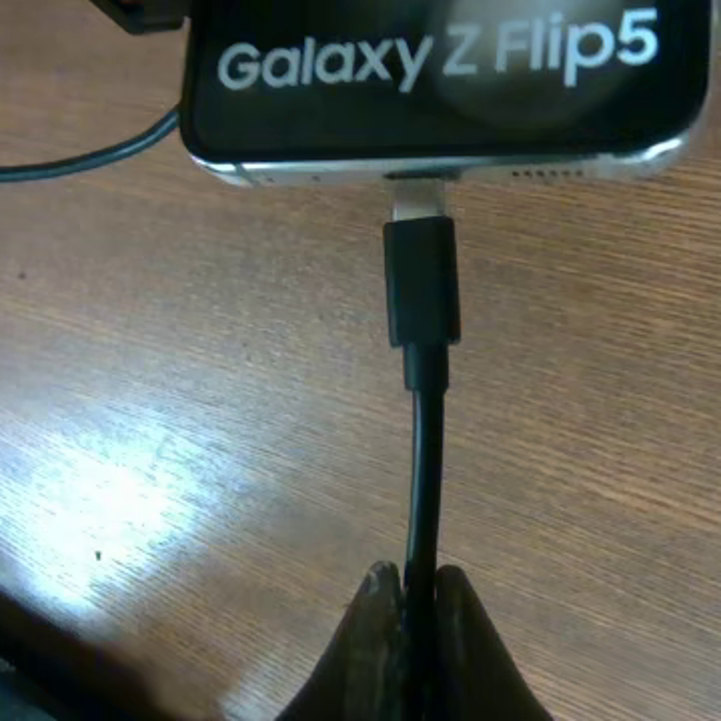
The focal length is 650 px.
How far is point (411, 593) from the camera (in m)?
0.09
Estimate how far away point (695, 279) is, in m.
0.21
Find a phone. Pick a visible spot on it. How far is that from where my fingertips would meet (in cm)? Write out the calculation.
Where the fingertips would meet: pixel (425, 597), depth ≈ 9.5 cm
Phone: pixel (345, 91), depth ≈ 8.6 cm
Ahead = object depth − fingertip depth = 8.6 − 9.5 = -0.9 cm
Right of the fingertips ≈ -1.1 cm
Down from the fingertips ≈ -7.0 cm
Straight-line distance = √(ahead² + right² + down²) = √((-0.9)² + (-1.1)² + (-7.0)²) = 7.1 cm
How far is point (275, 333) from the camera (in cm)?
26.9
